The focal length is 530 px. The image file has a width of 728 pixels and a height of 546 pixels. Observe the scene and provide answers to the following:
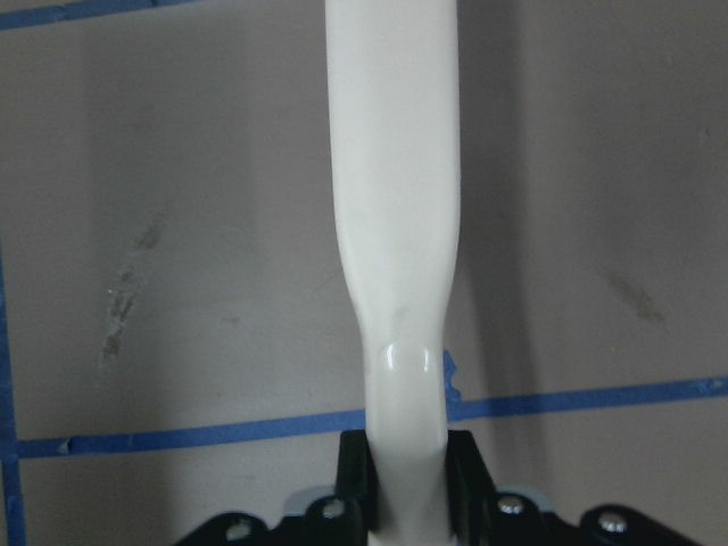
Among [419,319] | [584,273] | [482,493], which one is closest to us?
[482,493]

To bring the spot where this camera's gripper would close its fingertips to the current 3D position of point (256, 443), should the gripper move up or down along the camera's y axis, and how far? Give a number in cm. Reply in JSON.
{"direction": "down", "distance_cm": 3.4}

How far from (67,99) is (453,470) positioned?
285 millimetres

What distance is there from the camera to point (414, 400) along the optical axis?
15.9 centimetres

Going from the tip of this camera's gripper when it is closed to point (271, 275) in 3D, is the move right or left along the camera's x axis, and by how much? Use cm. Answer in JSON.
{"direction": "left", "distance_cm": 6.3}

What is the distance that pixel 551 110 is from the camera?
11.18 inches

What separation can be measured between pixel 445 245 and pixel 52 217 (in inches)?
9.30

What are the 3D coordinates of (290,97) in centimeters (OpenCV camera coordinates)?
(-4.1, -9.6, 28.9)

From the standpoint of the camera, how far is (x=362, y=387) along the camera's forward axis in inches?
11.19

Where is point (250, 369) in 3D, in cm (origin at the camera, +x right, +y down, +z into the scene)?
(-6.3, 5.2, 28.6)

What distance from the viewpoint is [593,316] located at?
280 mm

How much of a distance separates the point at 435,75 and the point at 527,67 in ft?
0.471

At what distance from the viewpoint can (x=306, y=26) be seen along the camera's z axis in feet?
0.951

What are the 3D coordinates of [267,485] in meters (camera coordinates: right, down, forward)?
(-0.053, 0.114, 0.285)

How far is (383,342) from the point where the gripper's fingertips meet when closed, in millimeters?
37

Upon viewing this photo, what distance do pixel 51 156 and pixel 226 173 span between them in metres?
0.099

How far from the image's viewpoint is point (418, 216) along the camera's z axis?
16.4 centimetres

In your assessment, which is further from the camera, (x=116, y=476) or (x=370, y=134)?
(x=116, y=476)

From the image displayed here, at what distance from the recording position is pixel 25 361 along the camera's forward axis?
291 millimetres

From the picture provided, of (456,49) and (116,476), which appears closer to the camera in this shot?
(456,49)

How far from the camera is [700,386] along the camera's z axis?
0.910 ft

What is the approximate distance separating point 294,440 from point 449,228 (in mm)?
170

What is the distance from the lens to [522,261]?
0.924 feet

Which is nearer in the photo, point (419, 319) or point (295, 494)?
point (419, 319)

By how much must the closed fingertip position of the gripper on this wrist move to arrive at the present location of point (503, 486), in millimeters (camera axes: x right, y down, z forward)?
(61, 55, 119)

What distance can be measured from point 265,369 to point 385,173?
159mm

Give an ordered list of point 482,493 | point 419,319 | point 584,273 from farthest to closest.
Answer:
point 584,273
point 419,319
point 482,493
